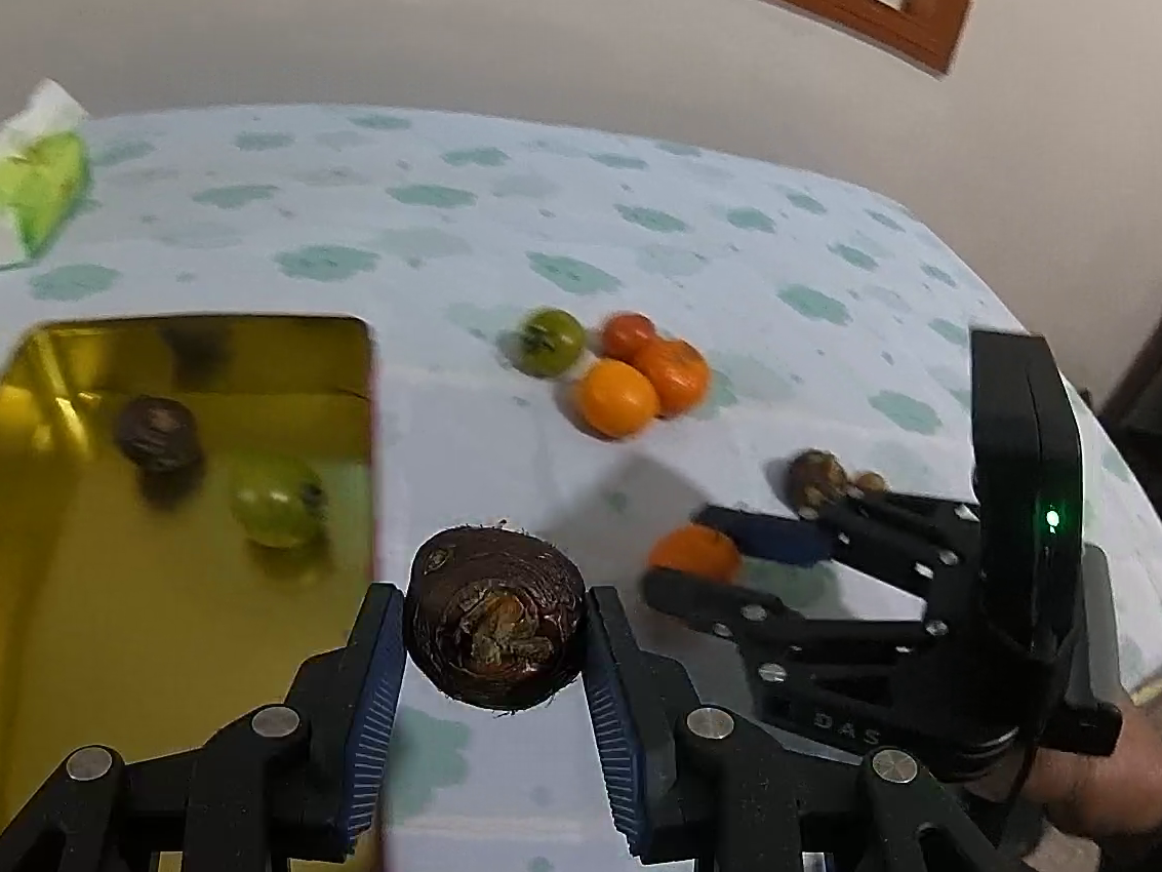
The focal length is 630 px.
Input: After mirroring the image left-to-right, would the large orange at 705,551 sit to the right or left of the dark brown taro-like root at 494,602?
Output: Left.
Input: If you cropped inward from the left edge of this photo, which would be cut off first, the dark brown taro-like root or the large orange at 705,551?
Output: The dark brown taro-like root.
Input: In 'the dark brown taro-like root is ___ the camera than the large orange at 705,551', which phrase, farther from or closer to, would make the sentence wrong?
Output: Farther from.
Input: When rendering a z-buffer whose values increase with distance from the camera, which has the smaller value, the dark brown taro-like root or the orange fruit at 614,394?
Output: The dark brown taro-like root.
